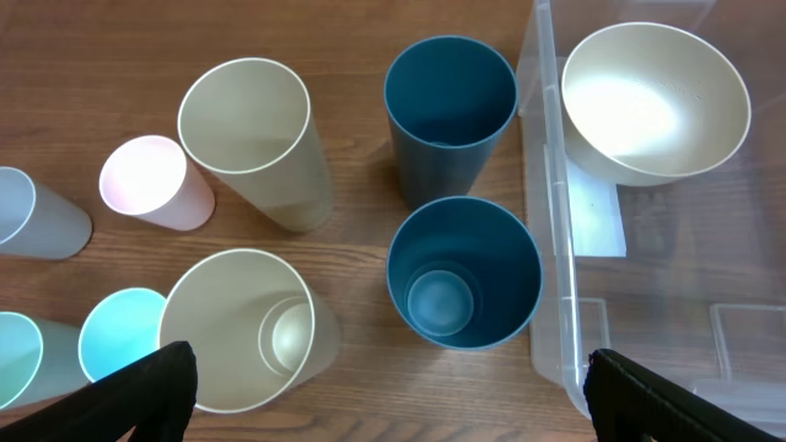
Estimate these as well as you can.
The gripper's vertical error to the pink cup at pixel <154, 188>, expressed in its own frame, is 0.06 m down.
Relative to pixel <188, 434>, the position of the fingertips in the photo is higher.
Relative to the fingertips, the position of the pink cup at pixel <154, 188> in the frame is higher.
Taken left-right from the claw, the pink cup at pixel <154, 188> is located 0.22 m to the left.
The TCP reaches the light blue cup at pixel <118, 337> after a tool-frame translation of 0.24 m to the left, 0.16 m down and 0.19 m forward.
